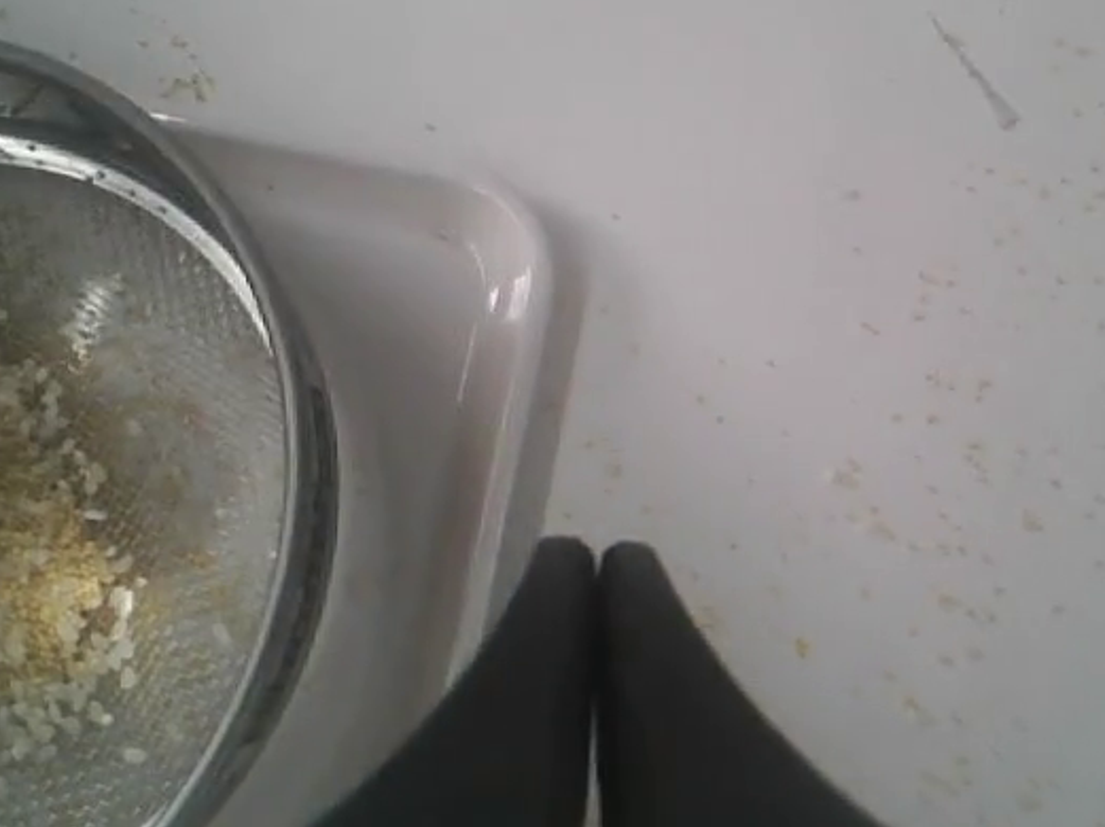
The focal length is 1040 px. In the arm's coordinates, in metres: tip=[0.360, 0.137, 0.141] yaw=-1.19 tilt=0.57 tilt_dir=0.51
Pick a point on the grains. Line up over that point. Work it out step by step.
Grains: pixel (18, 554)
Going straight down, the gripper lands at: (646, 639)
Gap right in the picture ≈ -0.141 m
Gap up in the picture ≈ 0.018 m
Picture right, in the arm's axes = (cos(yaw), sin(yaw)) = (cos(-1.19), sin(-1.19)) = (0.372, -0.928)
Picture up, in the arm's axes = (-sin(yaw), cos(yaw)) = (0.928, 0.372)
Move = gap right × picture right + gap up × picture up = -0.141 × (0.372, -0.928) + 0.018 × (0.928, 0.372) = (-0.036, 0.138) m
Target = tip + move = (0.360, 0.137) + (-0.036, 0.138) = (0.324, 0.275) m
Length of the move = √((-0.036)² + 0.138²) = 0.143 m
Lined up before moving (within 0.02 m)? 0.143 ≥ 0.02, so no
